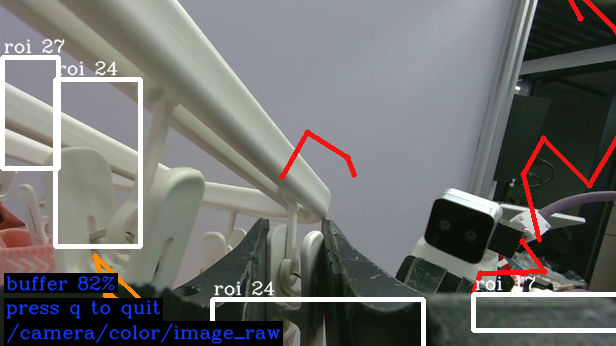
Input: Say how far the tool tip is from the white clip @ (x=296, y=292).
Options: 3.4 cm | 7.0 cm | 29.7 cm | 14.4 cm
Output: 3.4 cm
